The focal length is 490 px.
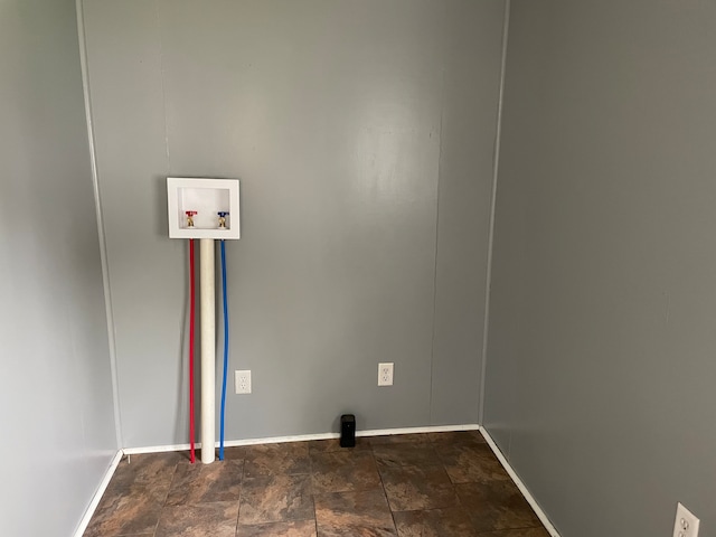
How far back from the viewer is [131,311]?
2174 mm

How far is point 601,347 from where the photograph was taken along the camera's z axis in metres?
1.53

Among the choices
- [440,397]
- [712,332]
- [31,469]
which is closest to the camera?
[712,332]

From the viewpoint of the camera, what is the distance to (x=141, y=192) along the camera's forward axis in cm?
209

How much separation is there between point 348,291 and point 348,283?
37 millimetres

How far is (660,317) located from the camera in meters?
1.28

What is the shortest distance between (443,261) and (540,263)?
1.78 feet

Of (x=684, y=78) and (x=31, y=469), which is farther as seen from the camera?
(x=31, y=469)

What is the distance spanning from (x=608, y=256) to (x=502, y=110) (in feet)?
3.33

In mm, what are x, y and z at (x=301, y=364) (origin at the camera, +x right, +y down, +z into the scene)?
(-269, 456, 2354)

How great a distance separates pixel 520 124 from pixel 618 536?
1528mm

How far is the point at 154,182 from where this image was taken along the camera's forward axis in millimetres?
2086

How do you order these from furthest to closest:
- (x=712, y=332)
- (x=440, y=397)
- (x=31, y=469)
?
(x=440, y=397)
(x=31, y=469)
(x=712, y=332)

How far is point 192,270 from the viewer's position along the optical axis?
2150 mm

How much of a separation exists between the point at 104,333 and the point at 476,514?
1.70 meters

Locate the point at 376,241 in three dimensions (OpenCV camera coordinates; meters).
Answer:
(0.09, -0.13, 2.29)

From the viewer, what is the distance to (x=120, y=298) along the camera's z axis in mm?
2152

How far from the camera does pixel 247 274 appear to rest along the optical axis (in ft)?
7.29

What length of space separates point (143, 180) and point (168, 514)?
134 cm

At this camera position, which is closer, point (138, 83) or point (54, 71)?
point (54, 71)

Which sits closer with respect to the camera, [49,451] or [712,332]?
[712,332]

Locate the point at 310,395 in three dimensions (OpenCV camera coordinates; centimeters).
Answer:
(-23, 61, 239)

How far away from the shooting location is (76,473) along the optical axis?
179cm
